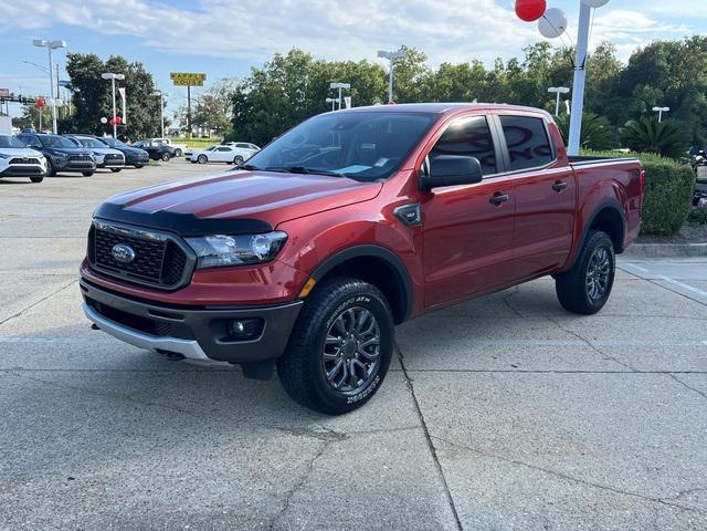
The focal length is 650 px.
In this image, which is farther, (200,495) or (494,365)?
(494,365)

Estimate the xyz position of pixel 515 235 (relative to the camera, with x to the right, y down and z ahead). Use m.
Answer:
(1.24, -0.23, 5.03)

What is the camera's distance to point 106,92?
6712 cm

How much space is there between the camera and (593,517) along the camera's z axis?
2.96 meters

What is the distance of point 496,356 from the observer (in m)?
5.12

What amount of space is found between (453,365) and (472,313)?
159 centimetres

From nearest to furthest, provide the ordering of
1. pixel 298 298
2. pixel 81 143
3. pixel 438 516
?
pixel 438 516, pixel 298 298, pixel 81 143

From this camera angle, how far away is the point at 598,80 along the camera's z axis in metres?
70.9

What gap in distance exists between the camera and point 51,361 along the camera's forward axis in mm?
4793

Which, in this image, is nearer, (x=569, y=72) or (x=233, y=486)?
(x=233, y=486)

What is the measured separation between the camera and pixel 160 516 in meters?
2.92

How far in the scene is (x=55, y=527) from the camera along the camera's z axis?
2826 millimetres

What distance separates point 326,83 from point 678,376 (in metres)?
72.7

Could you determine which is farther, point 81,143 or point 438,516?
point 81,143

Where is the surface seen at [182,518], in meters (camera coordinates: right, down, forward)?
(-0.76, 1.12, 2.91)

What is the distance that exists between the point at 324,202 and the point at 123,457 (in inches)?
68.4

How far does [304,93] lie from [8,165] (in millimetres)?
58696

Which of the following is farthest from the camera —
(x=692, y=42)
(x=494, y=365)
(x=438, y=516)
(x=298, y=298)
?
(x=692, y=42)

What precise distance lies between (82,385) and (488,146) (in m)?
3.37

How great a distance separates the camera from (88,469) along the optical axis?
3301mm

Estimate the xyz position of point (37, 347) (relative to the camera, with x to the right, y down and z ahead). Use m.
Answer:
(-2.46, 0.64, 5.07)

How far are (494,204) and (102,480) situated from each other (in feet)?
10.3

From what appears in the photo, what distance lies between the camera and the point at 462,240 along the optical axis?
4.53 m
